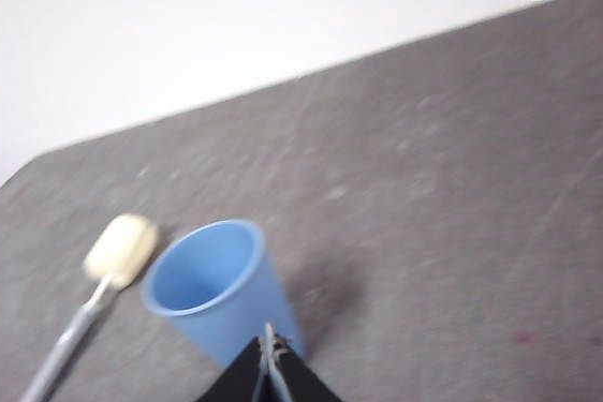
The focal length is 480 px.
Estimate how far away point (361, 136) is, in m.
0.545
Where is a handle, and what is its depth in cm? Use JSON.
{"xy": [39, 391], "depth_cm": 43.6}
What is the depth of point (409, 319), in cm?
34.4
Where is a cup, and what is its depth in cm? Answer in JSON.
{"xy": [212, 283], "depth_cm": 35.7}
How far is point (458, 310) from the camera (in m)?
0.333
